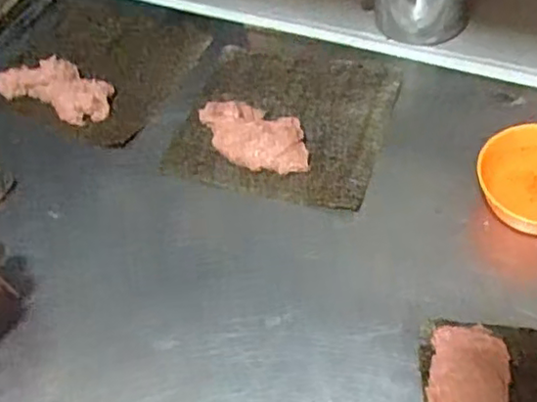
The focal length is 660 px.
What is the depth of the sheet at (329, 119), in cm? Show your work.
Edges: (196, 102), (382, 142)
Actual span ~ 18.9 cm
Apparent span = sqrt((382 - 196)**2 + (142 - 102)**2) = 190 px
Depth = focal length * actual span / apparent span = 660 * 18.9 / 190 = 65.7 cm
